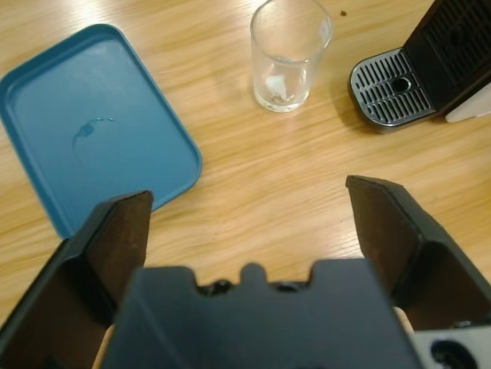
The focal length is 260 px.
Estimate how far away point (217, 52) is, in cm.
31.8
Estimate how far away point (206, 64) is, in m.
0.32
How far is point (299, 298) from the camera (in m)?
0.05
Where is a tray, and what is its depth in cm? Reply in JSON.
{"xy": [90, 136], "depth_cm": 29.9}
